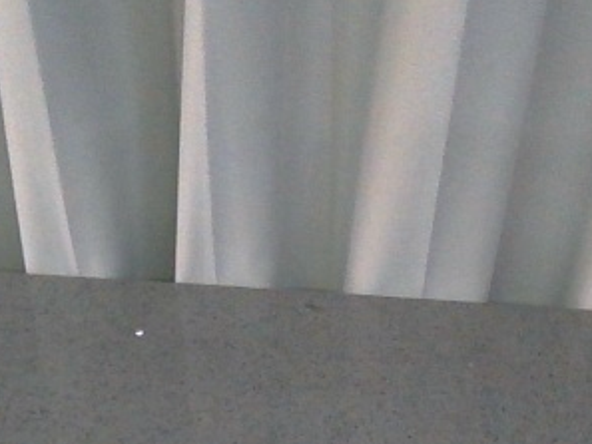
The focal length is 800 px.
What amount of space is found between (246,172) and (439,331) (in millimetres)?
199

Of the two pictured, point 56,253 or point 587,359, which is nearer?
point 587,359

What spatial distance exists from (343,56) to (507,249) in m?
0.211

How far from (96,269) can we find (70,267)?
0.022 metres

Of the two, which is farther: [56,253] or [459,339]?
[56,253]

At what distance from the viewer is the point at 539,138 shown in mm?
626

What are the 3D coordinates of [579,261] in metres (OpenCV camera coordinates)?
(0.239, 0.034, 0.674)

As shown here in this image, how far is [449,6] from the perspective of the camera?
21.98 inches

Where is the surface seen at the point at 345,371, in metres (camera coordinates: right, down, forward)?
(0.037, 0.110, 0.577)

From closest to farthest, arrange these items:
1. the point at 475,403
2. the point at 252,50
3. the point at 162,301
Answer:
the point at 475,403
the point at 252,50
the point at 162,301

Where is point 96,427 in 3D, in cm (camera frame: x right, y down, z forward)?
(-13.1, 13.5, 51.0)

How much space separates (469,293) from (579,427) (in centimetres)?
18.0

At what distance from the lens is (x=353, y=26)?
2.012 ft

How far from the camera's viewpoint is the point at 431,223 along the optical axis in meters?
0.650

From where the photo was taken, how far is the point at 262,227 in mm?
669

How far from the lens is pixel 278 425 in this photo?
20.39 inches

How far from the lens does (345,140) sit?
655mm

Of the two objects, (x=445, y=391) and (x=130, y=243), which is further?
(x=130, y=243)

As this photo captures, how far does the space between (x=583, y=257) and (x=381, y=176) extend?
0.189m

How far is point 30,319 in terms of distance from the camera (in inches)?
24.80

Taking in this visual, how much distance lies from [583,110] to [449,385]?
0.233 metres

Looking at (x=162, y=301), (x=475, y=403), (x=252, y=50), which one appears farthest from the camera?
(x=162, y=301)

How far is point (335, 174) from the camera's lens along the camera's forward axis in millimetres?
673
